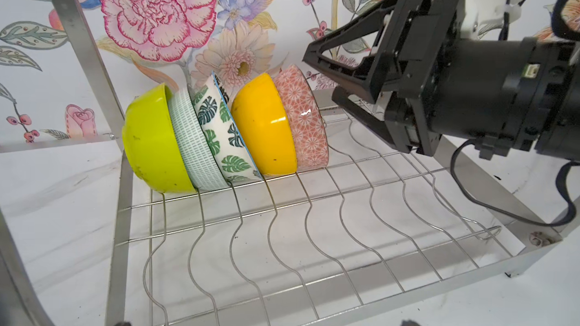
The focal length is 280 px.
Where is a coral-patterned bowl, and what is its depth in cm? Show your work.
Pixel: (304, 117)
Opposite edges: (288, 121), (319, 113)
Apparent span = √((319 − 288)² + (121 − 113)²) = 32 px
Real span ≈ 3.1 cm
Distance from the camera = focal length × real span ÷ apparent span = 280 × 3.1 ÷ 32 = 27.1 cm
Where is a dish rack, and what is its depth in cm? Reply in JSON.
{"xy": [247, 280], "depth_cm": 27.7}
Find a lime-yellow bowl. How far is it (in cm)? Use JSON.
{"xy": [154, 158], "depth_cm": 25.1}
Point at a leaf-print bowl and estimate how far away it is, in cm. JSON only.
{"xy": [209, 100], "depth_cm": 25.9}
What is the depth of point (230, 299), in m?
0.27
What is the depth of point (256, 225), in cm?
32.4
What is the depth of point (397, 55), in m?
0.17
